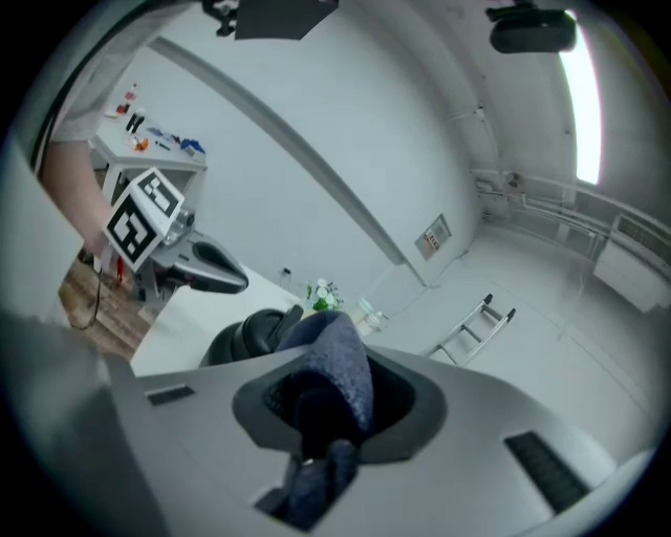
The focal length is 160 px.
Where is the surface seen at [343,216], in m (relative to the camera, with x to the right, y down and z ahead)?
(0.037, -0.530, 1.627)

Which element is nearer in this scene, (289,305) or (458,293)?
(289,305)

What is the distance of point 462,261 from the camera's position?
2086 mm

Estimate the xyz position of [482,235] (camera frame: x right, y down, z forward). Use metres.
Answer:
(2.316, -0.507, 2.028)

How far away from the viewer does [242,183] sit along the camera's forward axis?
1.240 meters

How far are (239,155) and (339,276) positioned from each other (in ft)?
5.432

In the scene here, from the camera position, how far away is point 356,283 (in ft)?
6.707

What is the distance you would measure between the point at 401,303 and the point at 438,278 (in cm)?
71.8

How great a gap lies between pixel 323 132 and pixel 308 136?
0.134 metres

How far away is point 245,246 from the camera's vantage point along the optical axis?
1.499 metres

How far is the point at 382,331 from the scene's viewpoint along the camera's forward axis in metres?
2.337

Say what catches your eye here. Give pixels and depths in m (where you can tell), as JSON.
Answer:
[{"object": "cloth", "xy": [343, 367]}, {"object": "kettle", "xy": [246, 337], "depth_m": 0.147}]

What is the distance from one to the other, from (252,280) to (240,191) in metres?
1.198

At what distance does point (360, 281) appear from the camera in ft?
6.706

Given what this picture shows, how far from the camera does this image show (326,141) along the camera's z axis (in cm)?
115.8

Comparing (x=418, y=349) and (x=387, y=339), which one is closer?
(x=418, y=349)

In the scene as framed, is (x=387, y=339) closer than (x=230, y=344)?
No

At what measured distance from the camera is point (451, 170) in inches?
61.25
